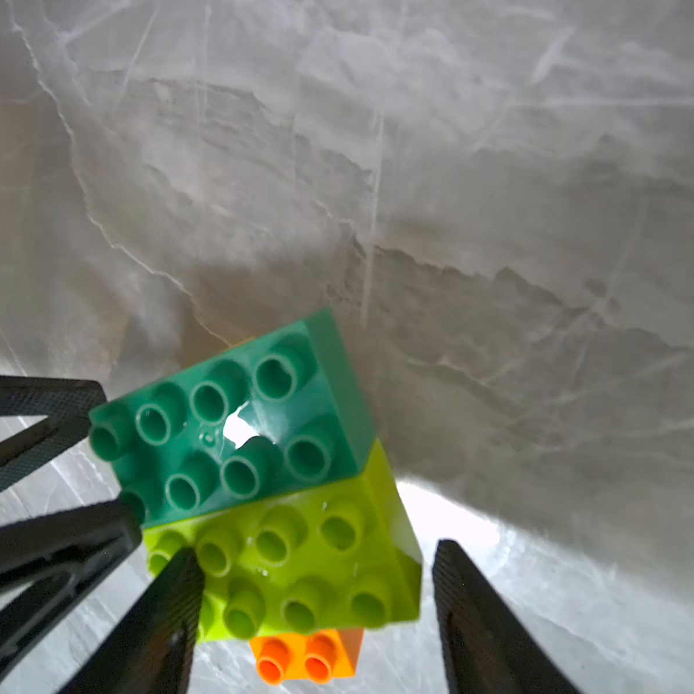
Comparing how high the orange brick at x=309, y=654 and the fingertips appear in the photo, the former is lower.
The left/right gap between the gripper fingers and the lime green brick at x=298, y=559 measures 0.3 cm left.
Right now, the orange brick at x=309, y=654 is 2.5 cm from the gripper tips.
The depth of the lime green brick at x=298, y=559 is 8.6 cm.
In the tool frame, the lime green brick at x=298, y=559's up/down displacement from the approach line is 1.0 cm up.
